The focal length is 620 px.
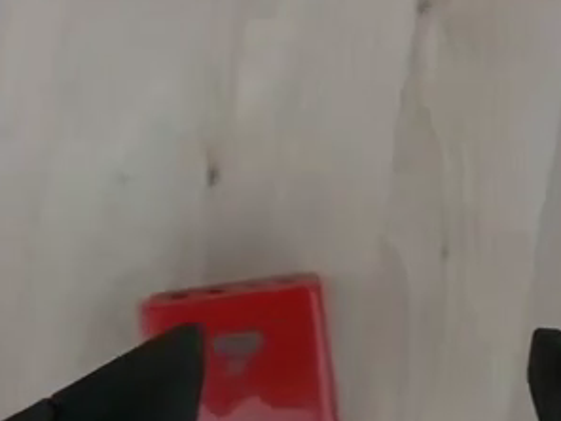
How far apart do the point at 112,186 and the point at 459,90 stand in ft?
0.332

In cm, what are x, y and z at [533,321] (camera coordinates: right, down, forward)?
(7.5, 3.3, 17.6)

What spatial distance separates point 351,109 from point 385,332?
0.065 meters

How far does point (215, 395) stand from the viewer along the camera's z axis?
146mm

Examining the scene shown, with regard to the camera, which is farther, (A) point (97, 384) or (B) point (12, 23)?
(B) point (12, 23)

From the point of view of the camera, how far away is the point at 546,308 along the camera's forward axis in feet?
0.579

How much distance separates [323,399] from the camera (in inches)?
5.78

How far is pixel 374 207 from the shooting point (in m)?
0.174

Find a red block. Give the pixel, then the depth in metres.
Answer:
[247,395], 0.146 metres

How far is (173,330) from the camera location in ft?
0.335

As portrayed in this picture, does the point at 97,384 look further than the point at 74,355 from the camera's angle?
No

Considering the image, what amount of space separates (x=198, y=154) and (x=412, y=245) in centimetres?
6.6

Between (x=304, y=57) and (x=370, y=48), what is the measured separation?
19 mm

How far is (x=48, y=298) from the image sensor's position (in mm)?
171

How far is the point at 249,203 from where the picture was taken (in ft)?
0.567

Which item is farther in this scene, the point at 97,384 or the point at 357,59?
the point at 357,59

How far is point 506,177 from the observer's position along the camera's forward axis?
0.176 meters

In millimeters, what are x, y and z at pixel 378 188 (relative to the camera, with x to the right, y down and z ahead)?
(28, -6, 174)
